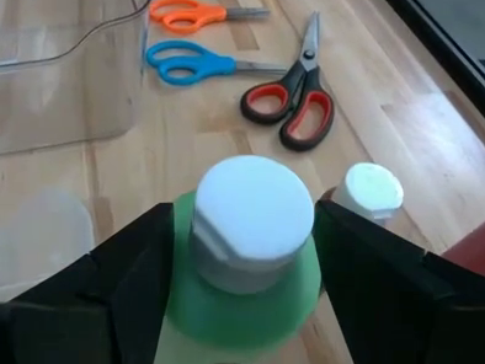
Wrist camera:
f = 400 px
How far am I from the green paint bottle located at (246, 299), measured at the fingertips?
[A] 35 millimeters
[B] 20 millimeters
B
